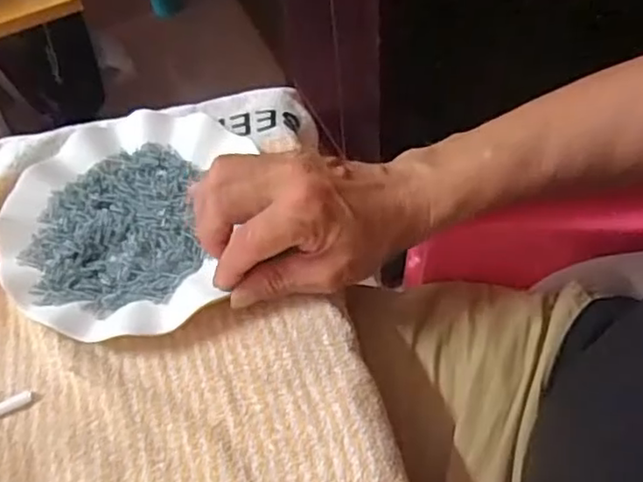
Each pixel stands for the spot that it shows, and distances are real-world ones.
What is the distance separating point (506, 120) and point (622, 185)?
8.7cm

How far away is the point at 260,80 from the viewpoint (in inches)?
64.28

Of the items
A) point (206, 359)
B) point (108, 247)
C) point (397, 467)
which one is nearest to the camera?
point (397, 467)

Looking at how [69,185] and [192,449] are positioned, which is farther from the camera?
[69,185]

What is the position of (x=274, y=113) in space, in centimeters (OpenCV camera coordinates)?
(-3.7, -9.9, 49.7)

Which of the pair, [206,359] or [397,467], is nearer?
[397,467]

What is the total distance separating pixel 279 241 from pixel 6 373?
7.54 inches

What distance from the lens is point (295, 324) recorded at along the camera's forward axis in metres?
0.390

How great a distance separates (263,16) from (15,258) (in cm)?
134.9

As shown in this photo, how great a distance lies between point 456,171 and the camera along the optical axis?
399 mm

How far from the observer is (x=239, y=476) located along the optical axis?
13.37 inches

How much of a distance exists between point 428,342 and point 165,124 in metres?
0.248

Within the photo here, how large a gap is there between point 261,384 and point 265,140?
191mm

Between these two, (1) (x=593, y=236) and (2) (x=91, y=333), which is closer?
(2) (x=91, y=333)

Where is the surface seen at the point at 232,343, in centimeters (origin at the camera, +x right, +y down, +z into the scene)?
(-5.5, 6.2, 38.7)

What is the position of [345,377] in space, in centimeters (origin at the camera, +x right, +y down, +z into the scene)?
(1.4, 7.9, 37.0)

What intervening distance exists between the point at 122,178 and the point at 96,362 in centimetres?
13.9

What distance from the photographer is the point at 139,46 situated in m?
1.463

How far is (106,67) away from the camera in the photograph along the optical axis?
4.341 ft

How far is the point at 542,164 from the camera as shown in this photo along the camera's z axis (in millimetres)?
398

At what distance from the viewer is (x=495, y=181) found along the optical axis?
15.66 inches

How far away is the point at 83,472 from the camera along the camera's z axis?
346mm

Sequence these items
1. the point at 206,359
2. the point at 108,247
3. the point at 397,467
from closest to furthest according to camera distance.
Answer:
the point at 397,467 < the point at 206,359 < the point at 108,247
